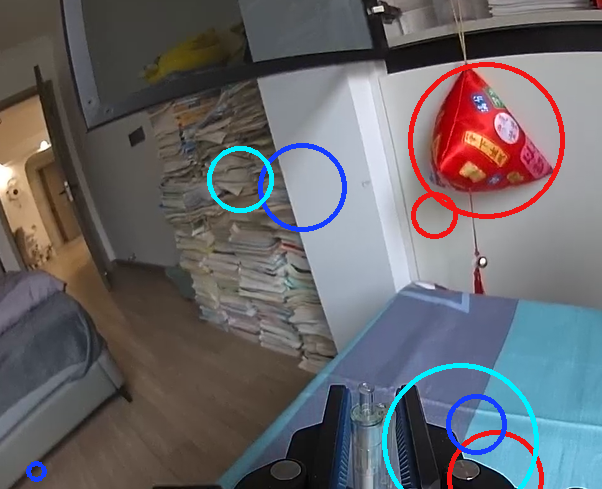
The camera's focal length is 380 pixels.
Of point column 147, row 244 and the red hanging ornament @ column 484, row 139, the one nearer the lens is the red hanging ornament @ column 484, row 139.
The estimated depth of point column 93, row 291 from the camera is 296.4 centimetres.
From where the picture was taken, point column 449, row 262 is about 69.9 centimetres away.
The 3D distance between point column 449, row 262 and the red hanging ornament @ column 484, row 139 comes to 31.1 centimetres.
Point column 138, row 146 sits 219.6 centimetres from the camera.
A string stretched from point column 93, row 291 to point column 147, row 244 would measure 80.2 centimetres.
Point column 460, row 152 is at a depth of 44.6 centimetres.
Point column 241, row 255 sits 128.4 centimetres from the camera.
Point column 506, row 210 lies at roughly 57.1 centimetres from the camera.
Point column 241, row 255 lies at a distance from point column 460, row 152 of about 94.0 centimetres.
